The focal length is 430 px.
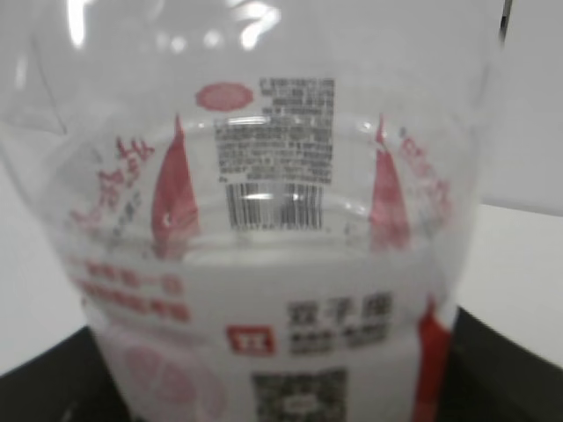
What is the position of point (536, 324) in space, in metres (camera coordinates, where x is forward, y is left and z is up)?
(0.199, -0.116, -0.059)

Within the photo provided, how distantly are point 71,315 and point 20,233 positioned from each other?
0.333ft

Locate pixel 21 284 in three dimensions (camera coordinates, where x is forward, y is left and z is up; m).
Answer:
(0.248, 0.149, -0.051)

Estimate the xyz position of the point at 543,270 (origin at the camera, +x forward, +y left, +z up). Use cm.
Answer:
(22.8, -13.6, -4.0)

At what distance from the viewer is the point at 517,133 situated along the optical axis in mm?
261

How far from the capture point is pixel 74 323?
220mm

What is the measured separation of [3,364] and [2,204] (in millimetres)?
166

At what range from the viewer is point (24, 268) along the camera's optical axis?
26.0cm

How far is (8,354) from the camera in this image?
0.204m

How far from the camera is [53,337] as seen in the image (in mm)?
212

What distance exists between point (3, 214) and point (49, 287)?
0.348 feet

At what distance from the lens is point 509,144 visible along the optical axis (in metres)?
0.266

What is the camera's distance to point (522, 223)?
0.263m

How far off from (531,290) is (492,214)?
0.068 m

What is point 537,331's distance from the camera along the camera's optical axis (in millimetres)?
196

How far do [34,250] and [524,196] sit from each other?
0.313m

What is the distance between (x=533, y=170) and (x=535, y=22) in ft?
0.290

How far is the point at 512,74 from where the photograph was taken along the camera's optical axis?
0.246m
